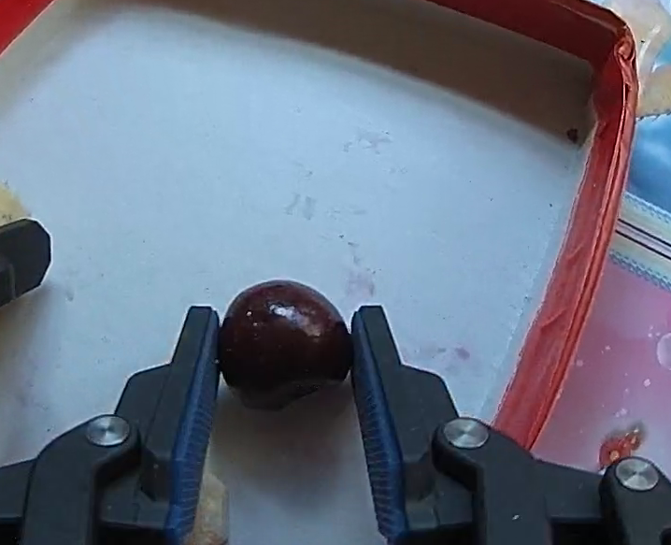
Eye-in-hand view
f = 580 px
Depth of the spot at pixel <269, 82> from the viewer?
a: 17 centimeters
b: 32 centimeters
c: 60 centimeters
a: 17 centimeters
The spot at pixel <169, 524> or the spot at pixel <23, 18>, which one's closer?
a: the spot at pixel <23, 18>
b: the spot at pixel <169, 524>
b: the spot at pixel <169, 524>
Camera-to-spot at pixel <148, 91> range?
a: 9 centimeters
b: 17 centimeters
b: 17 centimeters
Say the depth of the spot at pixel <229, 85>.
a: 17 centimeters
b: 10 centimeters
a: 17 centimeters
